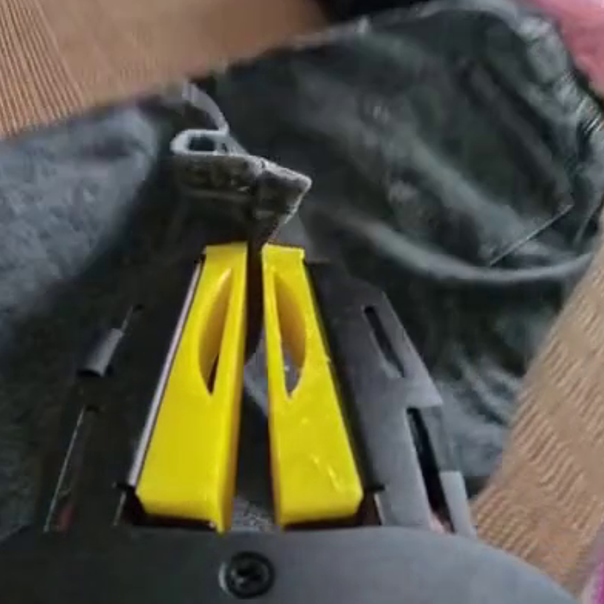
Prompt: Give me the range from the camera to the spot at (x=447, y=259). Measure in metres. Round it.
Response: 0.29m

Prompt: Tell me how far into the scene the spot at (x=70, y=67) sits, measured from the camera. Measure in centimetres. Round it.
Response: 30cm

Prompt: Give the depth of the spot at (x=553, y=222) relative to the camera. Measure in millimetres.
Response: 366mm

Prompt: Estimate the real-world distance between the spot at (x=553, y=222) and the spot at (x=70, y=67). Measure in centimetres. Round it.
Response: 46cm

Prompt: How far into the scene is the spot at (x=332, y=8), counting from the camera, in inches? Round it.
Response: 18in

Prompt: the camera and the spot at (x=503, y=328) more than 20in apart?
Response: no

